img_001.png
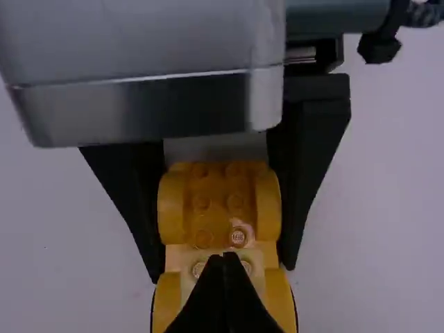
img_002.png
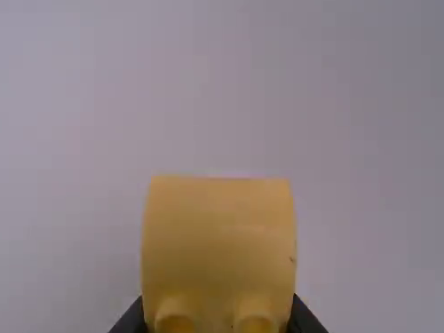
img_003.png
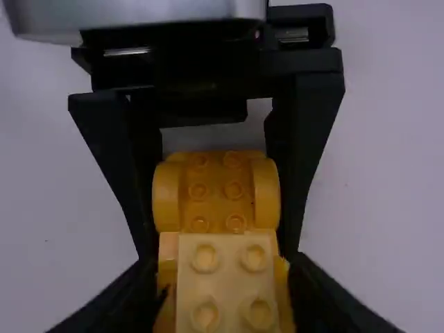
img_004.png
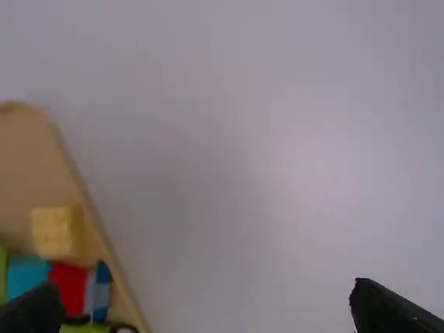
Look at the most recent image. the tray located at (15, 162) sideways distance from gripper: left by 167 millimetres
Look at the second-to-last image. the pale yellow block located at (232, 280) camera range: 87 millimetres
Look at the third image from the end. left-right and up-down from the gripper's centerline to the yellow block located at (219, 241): right by 0 millimetres, up by 29 millimetres
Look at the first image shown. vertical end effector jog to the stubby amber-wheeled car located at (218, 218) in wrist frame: up by 5 millimetres
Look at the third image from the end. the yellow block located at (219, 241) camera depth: 76 millimetres
